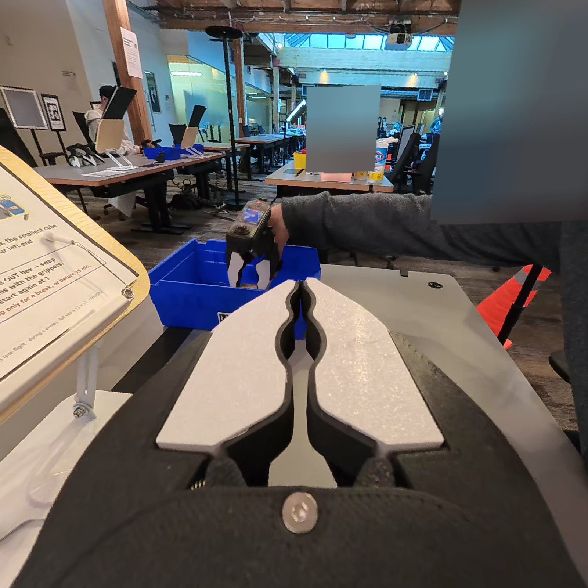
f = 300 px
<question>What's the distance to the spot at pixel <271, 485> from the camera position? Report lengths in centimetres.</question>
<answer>Around 31.1 centimeters</answer>
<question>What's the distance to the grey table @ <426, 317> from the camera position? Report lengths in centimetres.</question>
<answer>Around 60.0 centimeters</answer>
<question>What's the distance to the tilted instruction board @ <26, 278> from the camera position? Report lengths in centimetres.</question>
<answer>Around 26.2 centimeters</answer>
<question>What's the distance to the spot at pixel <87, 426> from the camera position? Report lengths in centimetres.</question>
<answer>Around 36.0 centimeters</answer>
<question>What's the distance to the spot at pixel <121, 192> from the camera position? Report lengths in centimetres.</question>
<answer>Around 223.6 centimeters</answer>
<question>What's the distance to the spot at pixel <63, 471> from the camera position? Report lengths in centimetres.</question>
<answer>Around 30.9 centimeters</answer>
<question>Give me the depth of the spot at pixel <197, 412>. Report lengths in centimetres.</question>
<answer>Around 6.9 centimeters</answer>
